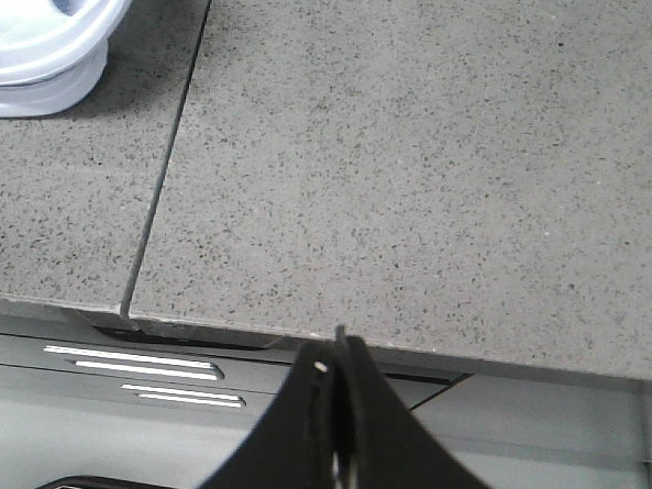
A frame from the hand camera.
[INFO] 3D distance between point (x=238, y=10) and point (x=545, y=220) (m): 0.239
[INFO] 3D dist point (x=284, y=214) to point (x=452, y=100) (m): 0.132
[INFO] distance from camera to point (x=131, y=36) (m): 0.349
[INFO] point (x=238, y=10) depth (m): 0.362
